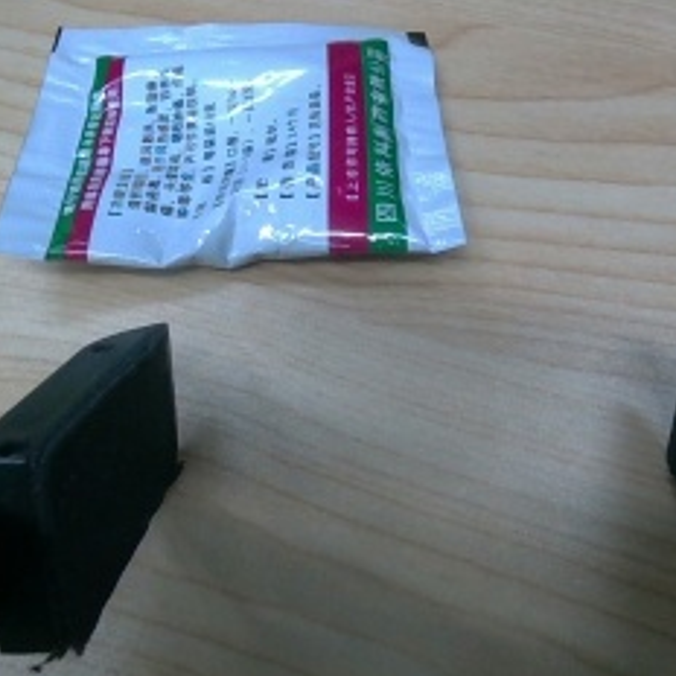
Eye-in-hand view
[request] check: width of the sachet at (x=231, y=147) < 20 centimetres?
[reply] yes
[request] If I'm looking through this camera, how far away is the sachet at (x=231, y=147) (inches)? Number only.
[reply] 4.8
